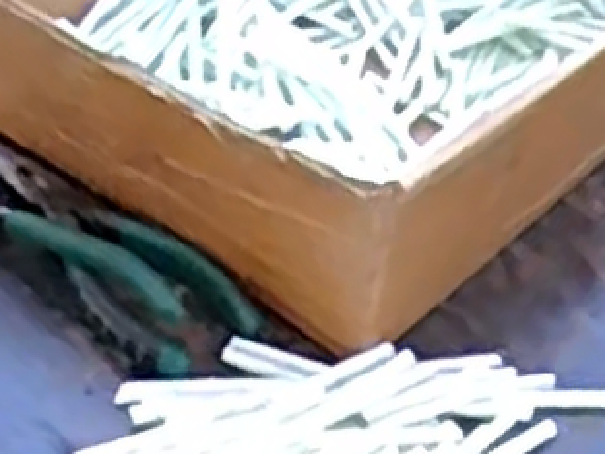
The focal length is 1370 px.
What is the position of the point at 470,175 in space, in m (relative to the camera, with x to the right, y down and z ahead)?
(0.063, -0.019, 0.510)

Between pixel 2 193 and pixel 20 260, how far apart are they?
35 mm

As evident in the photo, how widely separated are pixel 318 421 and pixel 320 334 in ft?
0.150

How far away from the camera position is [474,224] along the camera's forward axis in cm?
54.5

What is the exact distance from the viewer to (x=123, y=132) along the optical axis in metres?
0.546

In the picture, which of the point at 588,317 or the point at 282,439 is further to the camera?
the point at 588,317

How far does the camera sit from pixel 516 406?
20.39 inches

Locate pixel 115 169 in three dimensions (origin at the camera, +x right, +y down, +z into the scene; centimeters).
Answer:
(-7.7, -2.4, 57.5)

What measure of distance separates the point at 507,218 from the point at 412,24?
156mm

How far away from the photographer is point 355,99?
2.096 ft

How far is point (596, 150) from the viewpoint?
0.622 meters

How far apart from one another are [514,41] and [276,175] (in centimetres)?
23.5

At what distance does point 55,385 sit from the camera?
0.516 metres

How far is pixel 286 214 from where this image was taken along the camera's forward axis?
0.499m

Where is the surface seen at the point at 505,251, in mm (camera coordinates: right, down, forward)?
(88, 10, 592)

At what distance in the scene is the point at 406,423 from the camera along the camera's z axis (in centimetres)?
49.9

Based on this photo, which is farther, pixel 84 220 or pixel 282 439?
pixel 84 220

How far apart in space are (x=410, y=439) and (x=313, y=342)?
0.205 ft

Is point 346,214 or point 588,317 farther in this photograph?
point 588,317

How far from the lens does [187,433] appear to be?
0.484 meters

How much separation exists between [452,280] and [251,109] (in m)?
0.130
